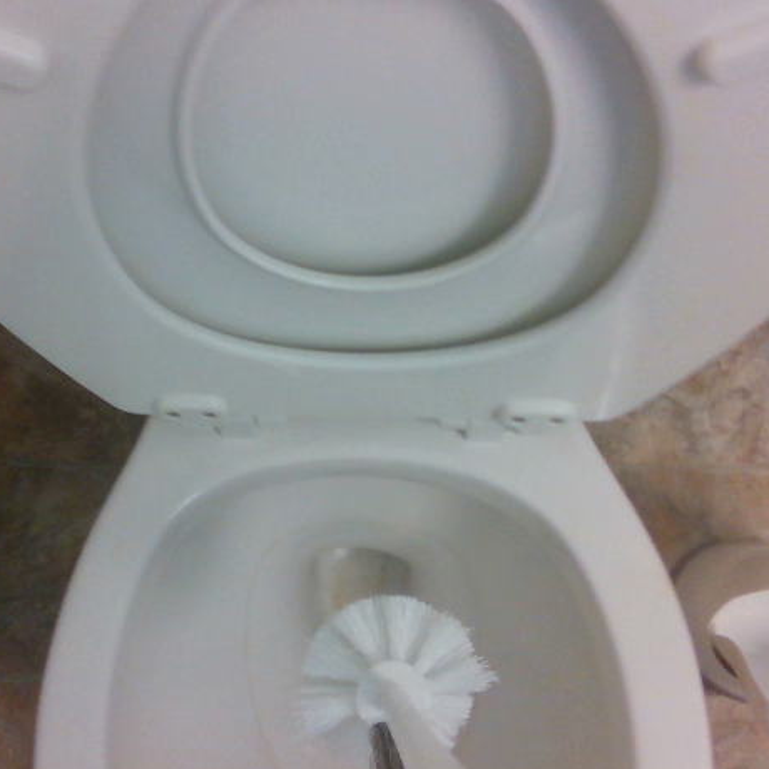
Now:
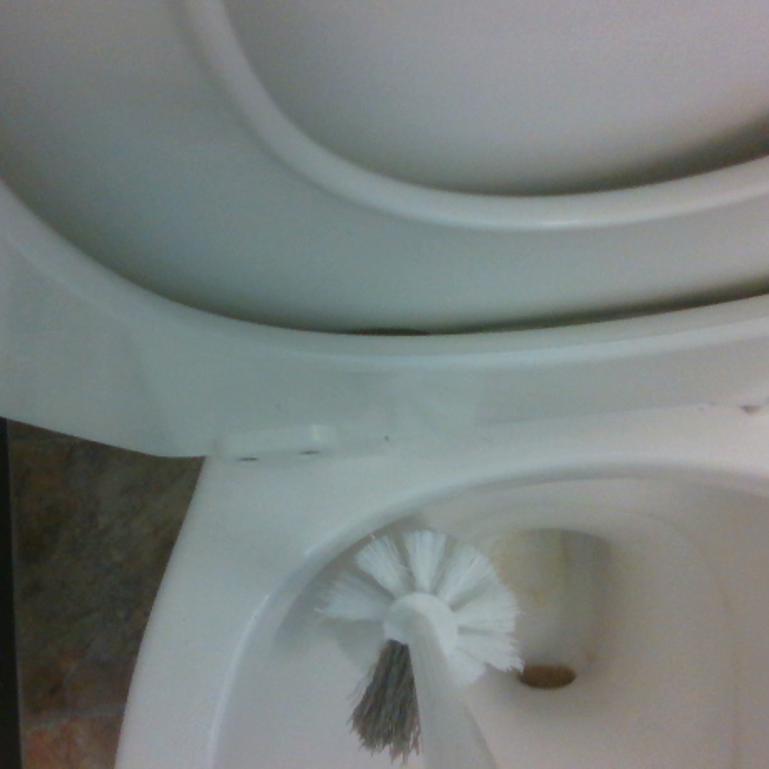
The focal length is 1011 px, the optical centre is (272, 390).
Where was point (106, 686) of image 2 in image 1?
[17, 658]
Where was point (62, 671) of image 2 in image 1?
out of view
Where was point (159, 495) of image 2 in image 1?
[83, 513]
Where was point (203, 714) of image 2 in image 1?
[116, 586]
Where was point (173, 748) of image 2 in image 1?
[94, 604]
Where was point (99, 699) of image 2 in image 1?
[10, 668]
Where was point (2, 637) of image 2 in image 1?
out of view
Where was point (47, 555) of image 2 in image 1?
out of view
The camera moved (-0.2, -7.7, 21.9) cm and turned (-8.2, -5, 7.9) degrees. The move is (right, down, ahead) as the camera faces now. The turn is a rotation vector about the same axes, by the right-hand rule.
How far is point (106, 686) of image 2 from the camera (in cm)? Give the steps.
In image 1: (17, 658)
Lens distortion: small
Corrected for the turn = (17, 658) rotated by (8.2, 5, -7.9) degrees = (142, 530)
Parallax in y = 530 − 686 = -156 px
Pixels from centre = 530 − 390 = 140 px
Depth = (focal length × move down − pixels from centre × move ahead) ÷ parallax = (1011 × (-7.7) − 140 × 21.9) ÷ (-156) = (-7784.7 − 3066) ÷ (-156) = -10850.7 ÷ (-156) = 69.6 cm
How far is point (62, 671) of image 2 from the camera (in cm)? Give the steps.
In image 1: out of view, so can't triangulate
Estimated depth ≈ 68.8 cm
